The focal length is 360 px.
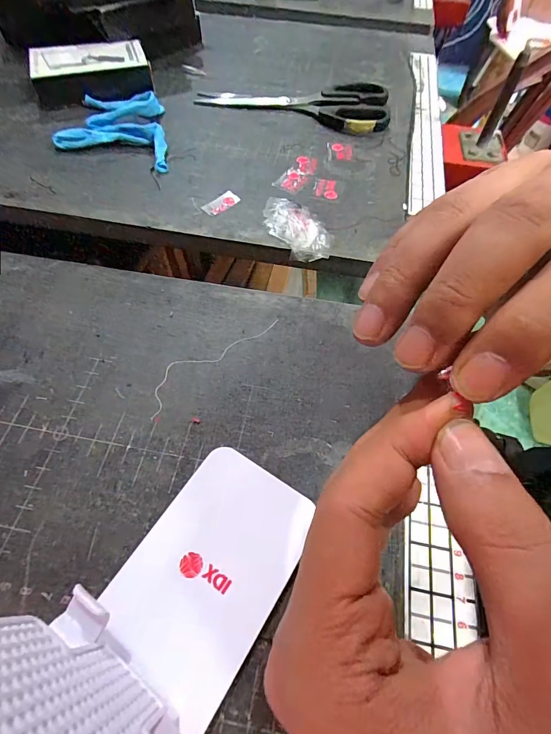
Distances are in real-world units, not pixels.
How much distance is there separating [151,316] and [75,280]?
6.8cm

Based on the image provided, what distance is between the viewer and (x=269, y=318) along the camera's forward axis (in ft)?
0.814

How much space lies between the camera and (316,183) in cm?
31.9

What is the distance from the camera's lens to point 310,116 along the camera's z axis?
14.86 inches

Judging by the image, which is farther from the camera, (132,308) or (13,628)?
(132,308)

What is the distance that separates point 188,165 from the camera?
1.095ft

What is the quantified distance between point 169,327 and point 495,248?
197mm

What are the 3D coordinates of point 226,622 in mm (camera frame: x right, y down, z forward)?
(-21, 110, 156)

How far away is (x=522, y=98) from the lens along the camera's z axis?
60.4 cm

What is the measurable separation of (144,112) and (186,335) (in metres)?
0.273

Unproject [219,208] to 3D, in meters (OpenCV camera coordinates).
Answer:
(-0.047, -0.133, 0.303)

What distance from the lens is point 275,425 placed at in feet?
0.690

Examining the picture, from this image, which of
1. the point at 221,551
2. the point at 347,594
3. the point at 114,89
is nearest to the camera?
the point at 347,594

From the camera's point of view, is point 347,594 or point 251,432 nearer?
point 347,594

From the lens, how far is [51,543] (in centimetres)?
17.8

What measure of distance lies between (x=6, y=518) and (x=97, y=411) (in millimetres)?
67

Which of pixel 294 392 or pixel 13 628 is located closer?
pixel 13 628

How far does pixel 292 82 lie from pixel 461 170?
0.721ft

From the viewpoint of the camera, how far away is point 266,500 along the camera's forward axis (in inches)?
7.19

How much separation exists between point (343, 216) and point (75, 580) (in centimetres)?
30.0

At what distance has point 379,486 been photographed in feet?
0.320

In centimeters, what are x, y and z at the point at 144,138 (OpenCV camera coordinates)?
(-12.2, -21.3, 33.8)

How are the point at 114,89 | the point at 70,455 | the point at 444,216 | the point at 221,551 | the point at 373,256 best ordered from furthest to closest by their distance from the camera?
the point at 114,89 > the point at 373,256 > the point at 70,455 > the point at 221,551 > the point at 444,216
